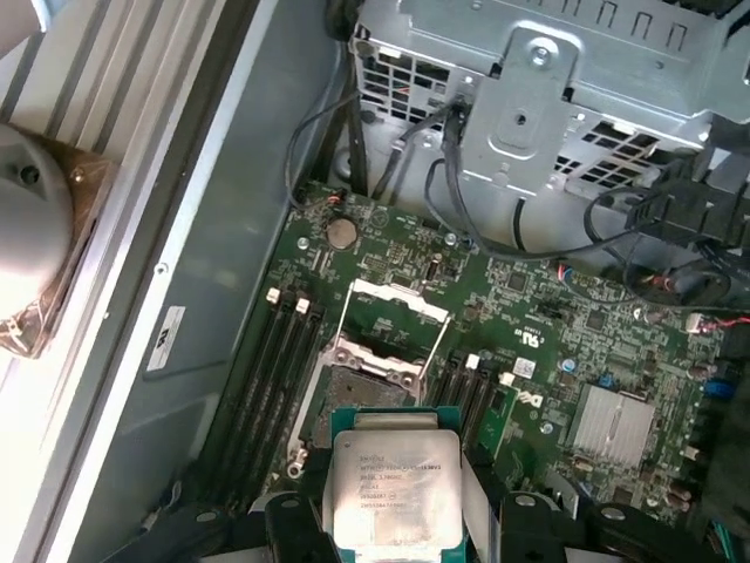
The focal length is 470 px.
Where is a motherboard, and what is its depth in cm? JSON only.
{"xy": [381, 311], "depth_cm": 31.5}
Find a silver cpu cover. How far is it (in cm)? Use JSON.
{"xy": [396, 477], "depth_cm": 15.2}
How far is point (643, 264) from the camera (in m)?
0.312
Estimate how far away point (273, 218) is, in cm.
30.1
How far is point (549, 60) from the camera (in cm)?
24.1
